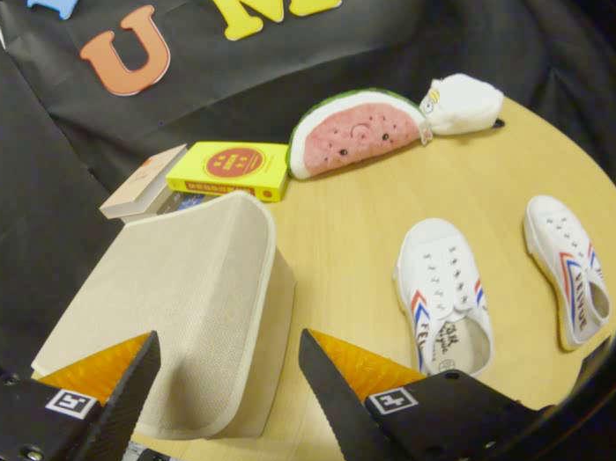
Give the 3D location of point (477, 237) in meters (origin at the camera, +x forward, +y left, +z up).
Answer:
(0.338, -0.236, -0.016)

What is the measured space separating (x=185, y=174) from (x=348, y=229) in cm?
37.2

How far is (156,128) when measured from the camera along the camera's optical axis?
30.73 inches

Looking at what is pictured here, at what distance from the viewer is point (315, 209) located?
1.654ft

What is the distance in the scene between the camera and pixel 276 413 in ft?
0.778

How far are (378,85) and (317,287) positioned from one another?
0.668 m

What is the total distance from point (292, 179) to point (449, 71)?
633mm

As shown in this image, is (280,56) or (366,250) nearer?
(366,250)

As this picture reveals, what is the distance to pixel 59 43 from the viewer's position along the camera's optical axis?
1.577 ft

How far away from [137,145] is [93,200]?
1.080 feet

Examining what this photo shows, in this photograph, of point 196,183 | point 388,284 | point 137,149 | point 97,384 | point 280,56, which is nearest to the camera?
point 97,384

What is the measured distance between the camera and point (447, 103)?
46.7cm

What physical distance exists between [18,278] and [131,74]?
0.912 m

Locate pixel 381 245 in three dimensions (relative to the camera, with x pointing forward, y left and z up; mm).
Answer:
(392, -104, -26)

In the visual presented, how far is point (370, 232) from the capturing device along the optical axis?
1.372 ft

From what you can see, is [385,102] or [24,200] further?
[24,200]

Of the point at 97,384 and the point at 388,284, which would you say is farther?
the point at 388,284

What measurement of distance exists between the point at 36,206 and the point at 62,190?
0.130 m

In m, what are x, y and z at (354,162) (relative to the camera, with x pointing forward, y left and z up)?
(0.579, -0.103, 0.160)

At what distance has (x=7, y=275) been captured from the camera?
52.8cm

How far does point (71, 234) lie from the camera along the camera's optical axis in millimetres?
781

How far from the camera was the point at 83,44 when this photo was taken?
0.520 m

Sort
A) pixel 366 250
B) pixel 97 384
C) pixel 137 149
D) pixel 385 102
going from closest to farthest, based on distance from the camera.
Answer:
pixel 97 384 < pixel 366 250 < pixel 385 102 < pixel 137 149
